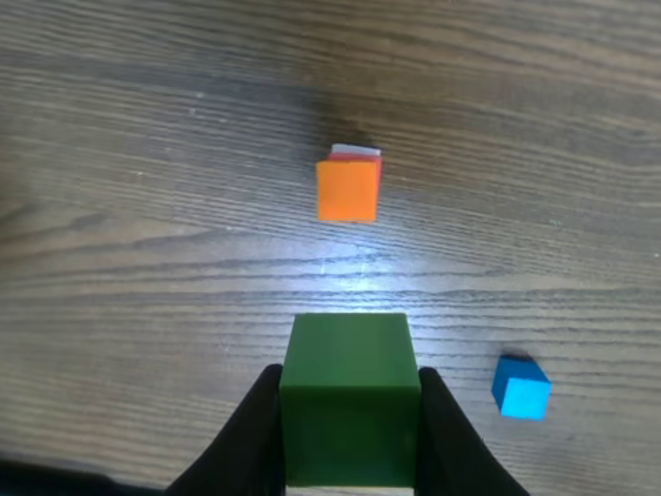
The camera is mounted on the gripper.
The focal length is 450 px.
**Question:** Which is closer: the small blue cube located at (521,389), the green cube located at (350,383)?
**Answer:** green cube

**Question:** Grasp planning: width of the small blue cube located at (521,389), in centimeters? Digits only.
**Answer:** 3.3

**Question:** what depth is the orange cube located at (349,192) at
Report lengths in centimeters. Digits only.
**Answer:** 22.2

